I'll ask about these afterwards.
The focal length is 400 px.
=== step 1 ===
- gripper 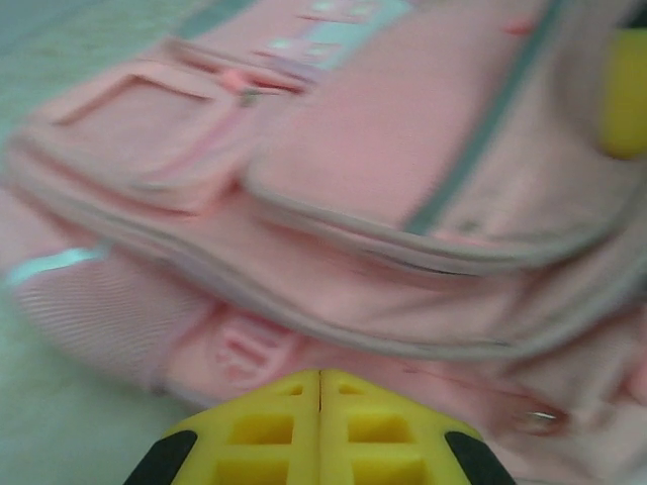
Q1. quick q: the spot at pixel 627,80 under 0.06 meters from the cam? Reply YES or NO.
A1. NO.

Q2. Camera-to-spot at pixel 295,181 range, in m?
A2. 0.162

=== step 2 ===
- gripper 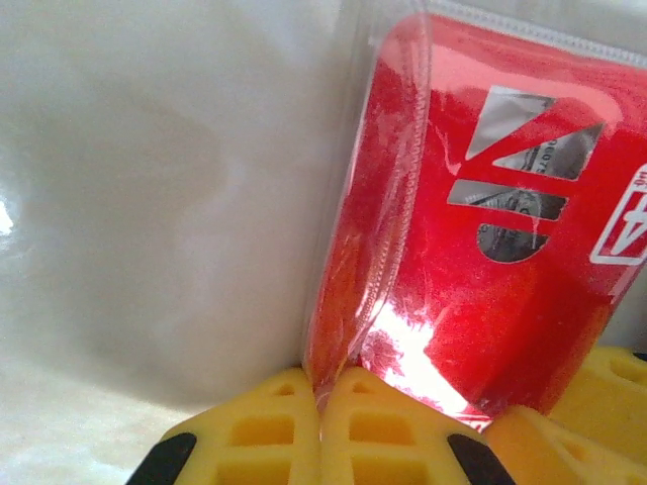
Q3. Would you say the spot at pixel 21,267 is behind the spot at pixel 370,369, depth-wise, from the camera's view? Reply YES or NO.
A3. NO.

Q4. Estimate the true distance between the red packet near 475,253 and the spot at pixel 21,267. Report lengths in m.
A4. 0.076

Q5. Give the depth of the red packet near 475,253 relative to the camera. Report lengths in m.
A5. 0.076

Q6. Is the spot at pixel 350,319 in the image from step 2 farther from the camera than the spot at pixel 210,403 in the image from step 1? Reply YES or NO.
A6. NO.

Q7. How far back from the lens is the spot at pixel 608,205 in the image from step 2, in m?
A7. 0.075

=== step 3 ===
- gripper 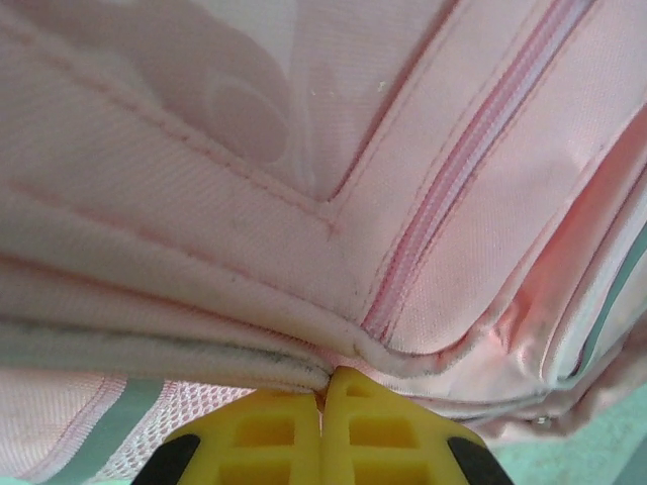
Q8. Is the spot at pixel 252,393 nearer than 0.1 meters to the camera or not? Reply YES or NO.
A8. YES.

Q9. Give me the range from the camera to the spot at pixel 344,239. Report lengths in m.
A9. 0.099

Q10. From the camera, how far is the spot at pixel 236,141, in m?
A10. 0.080

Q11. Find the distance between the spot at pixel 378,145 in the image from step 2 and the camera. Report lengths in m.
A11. 0.064

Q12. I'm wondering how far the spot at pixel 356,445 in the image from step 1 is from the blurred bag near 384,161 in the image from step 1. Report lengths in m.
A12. 0.119

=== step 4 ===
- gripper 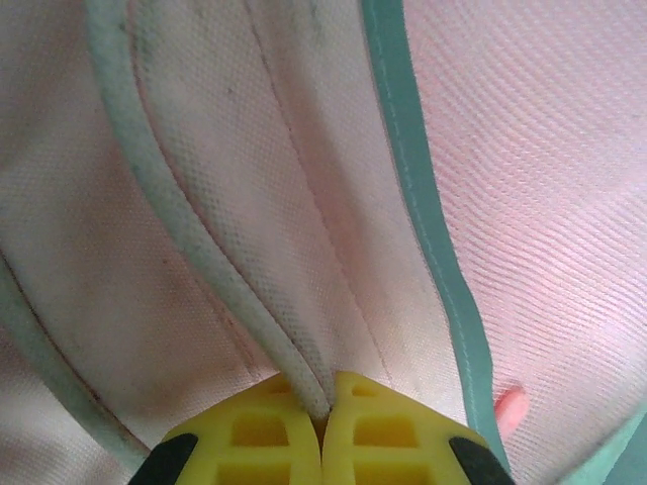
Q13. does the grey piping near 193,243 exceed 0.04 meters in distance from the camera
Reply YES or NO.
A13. YES.

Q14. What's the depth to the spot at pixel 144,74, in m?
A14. 0.062

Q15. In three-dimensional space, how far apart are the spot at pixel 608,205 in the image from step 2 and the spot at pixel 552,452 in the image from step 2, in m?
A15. 0.048

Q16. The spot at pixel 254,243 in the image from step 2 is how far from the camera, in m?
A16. 0.068

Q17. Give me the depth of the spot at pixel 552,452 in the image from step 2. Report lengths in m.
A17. 0.075

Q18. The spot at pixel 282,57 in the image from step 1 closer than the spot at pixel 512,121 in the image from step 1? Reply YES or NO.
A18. NO.

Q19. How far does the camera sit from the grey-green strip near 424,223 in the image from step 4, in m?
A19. 0.100

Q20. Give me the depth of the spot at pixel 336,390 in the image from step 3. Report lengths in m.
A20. 0.080

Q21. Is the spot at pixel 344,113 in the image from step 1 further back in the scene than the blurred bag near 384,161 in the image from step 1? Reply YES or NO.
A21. YES.

